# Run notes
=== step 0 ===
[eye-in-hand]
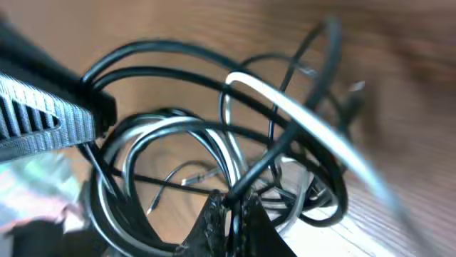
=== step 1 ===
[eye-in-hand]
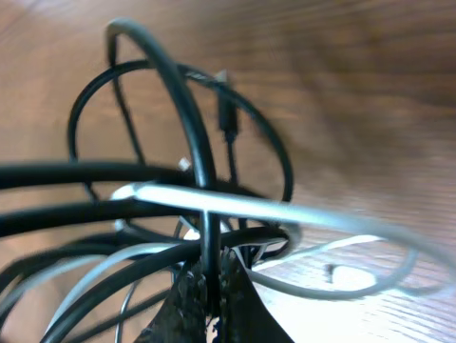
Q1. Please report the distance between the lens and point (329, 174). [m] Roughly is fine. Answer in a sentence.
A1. It's about 0.23 m away.

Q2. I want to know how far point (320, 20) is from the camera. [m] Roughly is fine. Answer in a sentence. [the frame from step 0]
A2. That's 0.26 m.

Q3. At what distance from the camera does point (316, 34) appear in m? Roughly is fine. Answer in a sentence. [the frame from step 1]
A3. The camera is 0.24 m from point (316, 34).

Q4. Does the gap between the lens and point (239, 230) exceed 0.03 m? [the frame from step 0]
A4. yes

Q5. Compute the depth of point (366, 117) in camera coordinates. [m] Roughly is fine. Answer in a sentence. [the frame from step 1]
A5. The depth is 0.22 m.

